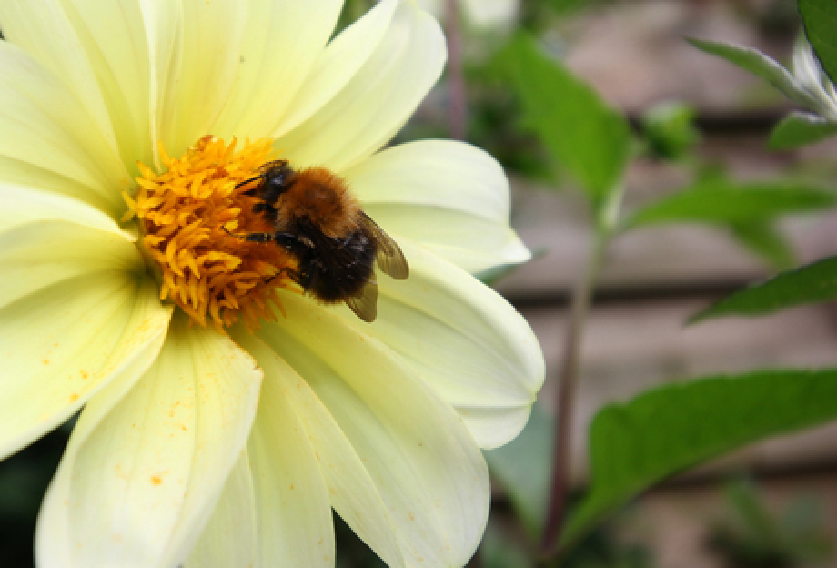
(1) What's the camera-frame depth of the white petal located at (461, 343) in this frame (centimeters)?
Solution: about 10.2cm
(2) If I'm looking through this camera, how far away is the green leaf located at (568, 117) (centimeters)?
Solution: about 15.2cm
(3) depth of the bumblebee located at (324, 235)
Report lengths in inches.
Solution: about 3.9in
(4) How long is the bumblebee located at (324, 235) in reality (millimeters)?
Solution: about 17mm
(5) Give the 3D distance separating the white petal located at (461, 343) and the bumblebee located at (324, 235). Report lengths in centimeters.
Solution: about 1.8cm
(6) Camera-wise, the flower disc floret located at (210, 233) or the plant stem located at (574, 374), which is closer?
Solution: the flower disc floret
